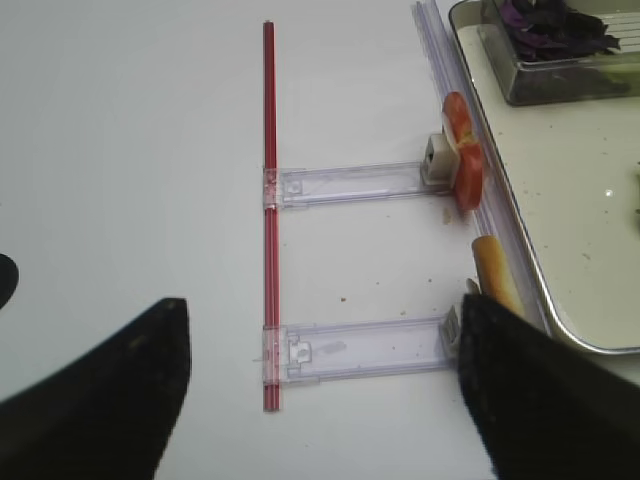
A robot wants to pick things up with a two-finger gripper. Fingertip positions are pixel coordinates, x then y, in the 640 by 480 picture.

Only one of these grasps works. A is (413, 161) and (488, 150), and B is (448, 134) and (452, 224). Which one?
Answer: A

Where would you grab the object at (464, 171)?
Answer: [[416, 159], [485, 154]]

